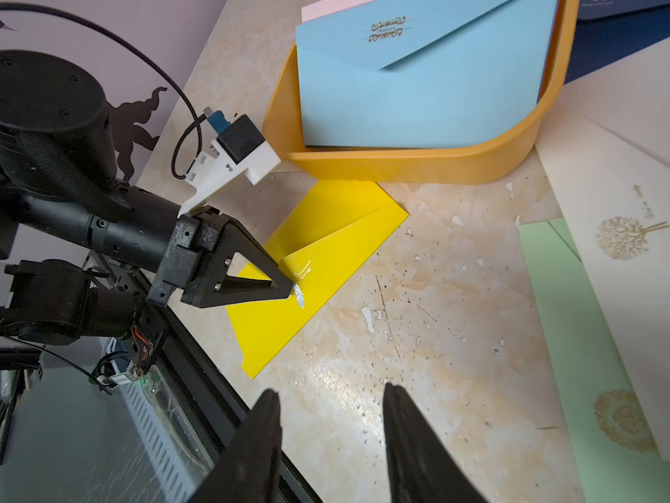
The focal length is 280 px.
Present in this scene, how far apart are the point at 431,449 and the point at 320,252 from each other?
0.732ft

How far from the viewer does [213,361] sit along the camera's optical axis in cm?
33.4

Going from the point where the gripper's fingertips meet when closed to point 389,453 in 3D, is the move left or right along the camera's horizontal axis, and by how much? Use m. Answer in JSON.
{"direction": "right", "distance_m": 0.017}

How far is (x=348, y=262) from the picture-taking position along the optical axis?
273 mm

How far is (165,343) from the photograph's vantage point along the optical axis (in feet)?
1.279

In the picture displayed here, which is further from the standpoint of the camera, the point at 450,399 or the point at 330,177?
the point at 330,177

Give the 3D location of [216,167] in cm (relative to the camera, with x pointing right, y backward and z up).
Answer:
(-9.6, -22.4, 6.3)

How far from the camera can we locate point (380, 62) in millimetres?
237

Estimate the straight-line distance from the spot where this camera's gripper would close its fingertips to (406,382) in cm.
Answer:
14.2

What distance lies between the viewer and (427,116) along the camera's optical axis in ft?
0.778

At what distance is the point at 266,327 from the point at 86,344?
43.0cm

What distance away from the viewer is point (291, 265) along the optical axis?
0.292 meters

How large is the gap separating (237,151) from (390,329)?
0.601ft

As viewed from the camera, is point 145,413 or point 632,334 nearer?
point 632,334

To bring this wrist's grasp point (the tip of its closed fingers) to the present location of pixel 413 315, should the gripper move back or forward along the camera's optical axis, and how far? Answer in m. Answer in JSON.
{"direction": "forward", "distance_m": 0.133}

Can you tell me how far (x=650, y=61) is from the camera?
0.189 m

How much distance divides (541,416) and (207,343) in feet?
1.086

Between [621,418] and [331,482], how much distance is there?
0.194m

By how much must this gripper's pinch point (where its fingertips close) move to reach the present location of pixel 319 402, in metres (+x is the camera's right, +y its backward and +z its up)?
(-0.014, -0.156, -0.076)

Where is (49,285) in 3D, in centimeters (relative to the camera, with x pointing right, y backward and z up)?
(-33.7, -32.8, -3.7)

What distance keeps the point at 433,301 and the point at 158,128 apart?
725 mm

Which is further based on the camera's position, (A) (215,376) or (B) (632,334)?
(A) (215,376)

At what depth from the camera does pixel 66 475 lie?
429 millimetres

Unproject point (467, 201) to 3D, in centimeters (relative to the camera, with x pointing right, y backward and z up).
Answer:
(10.8, -23.1, 3.9)

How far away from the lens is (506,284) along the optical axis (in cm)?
20.2

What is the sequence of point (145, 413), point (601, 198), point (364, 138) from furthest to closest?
point (145, 413), point (364, 138), point (601, 198)

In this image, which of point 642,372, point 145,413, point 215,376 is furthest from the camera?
point 145,413
